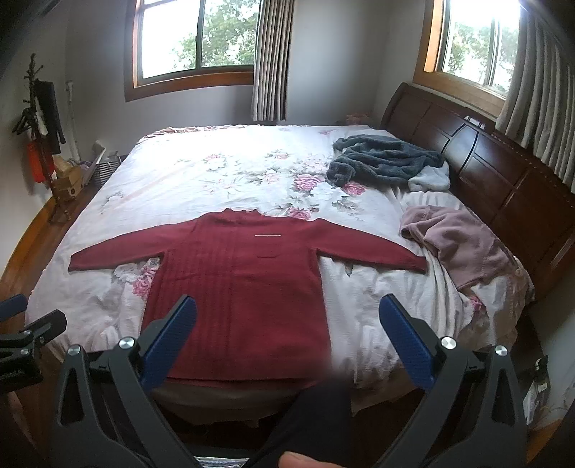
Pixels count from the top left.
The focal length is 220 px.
Query: I'm trying to figure out if point (x=374, y=324) or point (x=157, y=124) is closer to the camera. Which?
Result: Of point (x=374, y=324) and point (x=157, y=124), the lower depth value goes to point (x=374, y=324).
Query: Is point (x=437, y=127) more in the foreground than the mauve garment at (x=463, y=245)? Answer yes or no.
Result: no
Query: I need to know if the grey fleece garment at (x=388, y=158) is closer than 0.5 m to the camera. Answer yes or no.
Result: no
Query: For this image, determine the depth of point (x=250, y=71).
Result: In this image, the depth of point (x=250, y=71) is roughly 1.693 m.
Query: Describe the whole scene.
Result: A bedroom is seen from above the side of a bed, with a dark wooden headboard on the right and a white floral cover. A dark red long-sleeved garment lies on the bed, with a few crumpled clothes nearer the headboard. There are windows with grey curtains, a coat stand on the left, and black and blue gripper parts in the foreground.
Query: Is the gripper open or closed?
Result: The gripper is open.
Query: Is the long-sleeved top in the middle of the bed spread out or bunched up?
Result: Spread out flat
